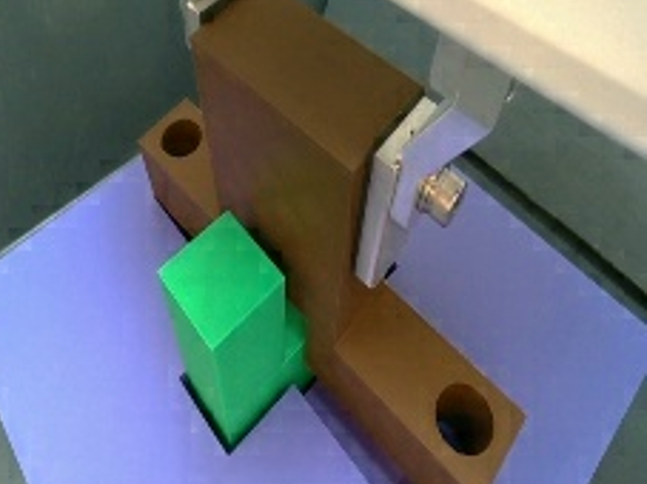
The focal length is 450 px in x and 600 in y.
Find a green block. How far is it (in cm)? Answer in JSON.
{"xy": [226, 297], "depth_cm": 13.9}
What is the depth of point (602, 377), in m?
0.186
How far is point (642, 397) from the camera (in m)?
0.241
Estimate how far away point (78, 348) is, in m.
0.193
